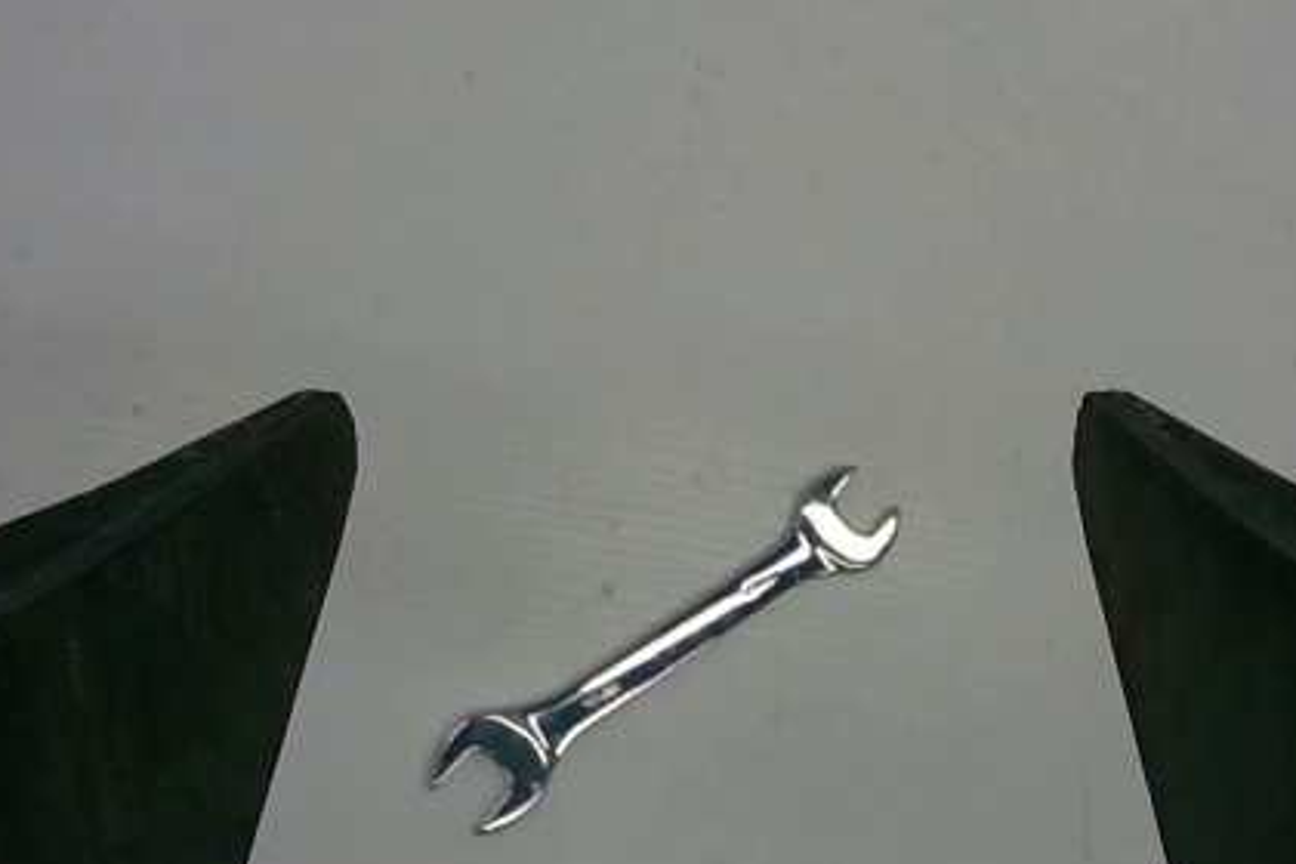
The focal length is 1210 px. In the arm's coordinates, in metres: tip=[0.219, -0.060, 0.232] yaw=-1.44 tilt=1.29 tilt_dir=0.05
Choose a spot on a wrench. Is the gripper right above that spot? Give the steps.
Wrench: at (526, 739)
Where the gripper would land: (519, 633)
Gap right in the image ≈ 0.004 m
Gap up in the image ≈ -0.031 m
Image right, in the arm's axes = (cos(yaw), sin(yaw)) = (cos(-1.44), sin(-1.44)) = (0.130, -0.991)
Image up, in the arm's axes = (-sin(yaw), cos(yaw)) = (0.991, 0.130)
Move = gap right × image right + gap up × image up = 0.004 × (0.130, -0.991) + (-0.031) × (0.991, 0.130) = (-0.030, -0.008) m
Target = tip + move = (0.219, -0.060) + (-0.030, -0.008) = (0.189, -0.068) m
Distance to move = √((-0.030)² + (-0.008)²) = 0.031 m
Lined up (within 0.02 m)? 0.031 ≥ 0.02, so no
